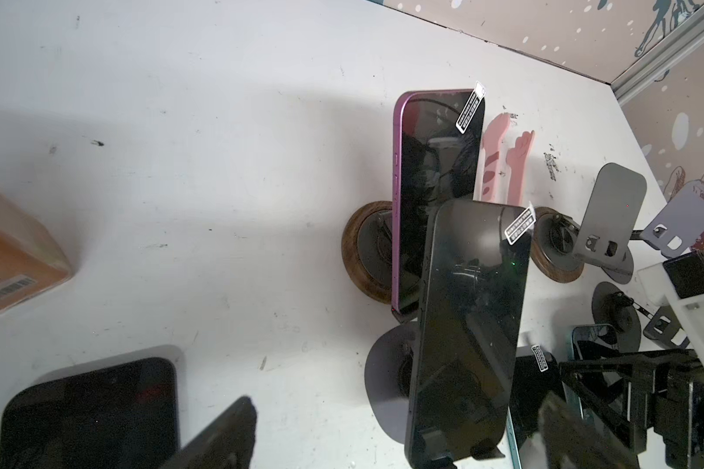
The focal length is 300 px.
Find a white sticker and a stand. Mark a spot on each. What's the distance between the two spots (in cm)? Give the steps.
White sticker: at (477, 94), depth: about 18.7 cm
Stand: at (367, 234), depth: about 26.1 cm
Gap across the image: about 11.2 cm
Depth gap = 26.1 - 18.7 = 7.4 cm
Straight-line distance = sqrt(gap across the image^2 + depth gap^2) = sqrt(11.2^2 + 7.4^2) = 13.4 cm
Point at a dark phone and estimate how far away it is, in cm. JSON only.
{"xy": [90, 429], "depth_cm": 15.8}
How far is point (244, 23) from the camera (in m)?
0.306
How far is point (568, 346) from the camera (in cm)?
31.8
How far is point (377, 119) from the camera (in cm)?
33.0
